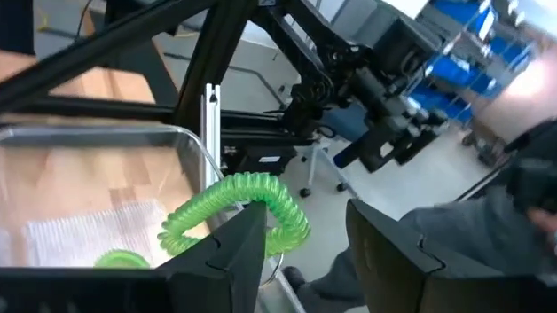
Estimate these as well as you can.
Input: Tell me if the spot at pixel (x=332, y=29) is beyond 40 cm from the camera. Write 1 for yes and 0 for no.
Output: 1
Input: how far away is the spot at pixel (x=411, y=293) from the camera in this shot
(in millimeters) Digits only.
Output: 61
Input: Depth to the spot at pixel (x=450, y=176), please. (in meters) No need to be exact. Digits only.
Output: 3.27
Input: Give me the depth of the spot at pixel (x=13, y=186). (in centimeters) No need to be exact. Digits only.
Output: 27
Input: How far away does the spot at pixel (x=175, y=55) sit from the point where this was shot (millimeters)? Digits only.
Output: 2152
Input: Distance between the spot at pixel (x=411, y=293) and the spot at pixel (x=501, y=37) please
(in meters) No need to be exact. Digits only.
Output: 4.39
